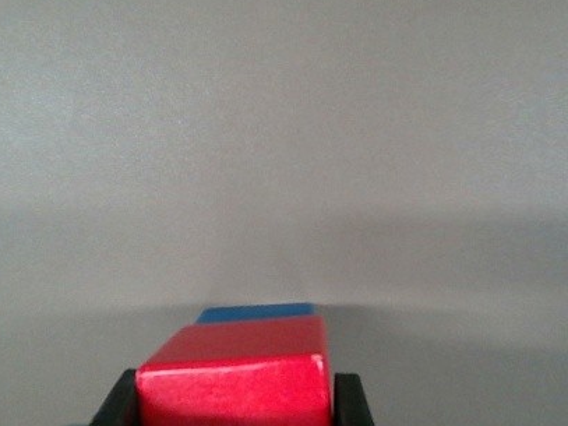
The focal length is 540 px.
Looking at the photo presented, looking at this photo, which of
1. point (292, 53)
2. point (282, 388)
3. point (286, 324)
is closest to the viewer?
point (282, 388)

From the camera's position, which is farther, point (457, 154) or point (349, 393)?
point (457, 154)

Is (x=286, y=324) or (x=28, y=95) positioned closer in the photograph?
(x=286, y=324)

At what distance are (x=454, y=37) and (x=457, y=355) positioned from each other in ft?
0.440

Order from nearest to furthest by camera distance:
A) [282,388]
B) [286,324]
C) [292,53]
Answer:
[282,388]
[286,324]
[292,53]

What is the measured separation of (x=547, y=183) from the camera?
8.84 inches

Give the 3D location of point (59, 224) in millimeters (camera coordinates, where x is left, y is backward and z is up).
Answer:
(98, -234, -5)

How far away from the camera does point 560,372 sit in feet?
0.757

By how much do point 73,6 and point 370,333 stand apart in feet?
0.617

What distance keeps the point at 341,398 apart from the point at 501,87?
150 millimetres

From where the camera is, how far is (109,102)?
229 millimetres

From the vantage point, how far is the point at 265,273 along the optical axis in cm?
23.2

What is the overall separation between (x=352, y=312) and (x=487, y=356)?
6.1 centimetres

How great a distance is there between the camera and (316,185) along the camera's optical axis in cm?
22.8

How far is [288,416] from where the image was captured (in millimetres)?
140

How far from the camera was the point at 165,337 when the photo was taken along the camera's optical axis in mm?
236

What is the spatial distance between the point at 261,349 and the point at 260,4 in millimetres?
145

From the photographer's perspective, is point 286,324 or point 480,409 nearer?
point 286,324

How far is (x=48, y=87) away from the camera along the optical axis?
22.9cm

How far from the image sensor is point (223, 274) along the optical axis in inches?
9.17

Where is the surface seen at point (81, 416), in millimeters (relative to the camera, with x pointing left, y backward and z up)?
(91, -241, -91)

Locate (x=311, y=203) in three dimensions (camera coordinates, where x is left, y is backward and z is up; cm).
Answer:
(-1.2, -22.9, 0.4)

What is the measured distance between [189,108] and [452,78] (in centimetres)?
11.1
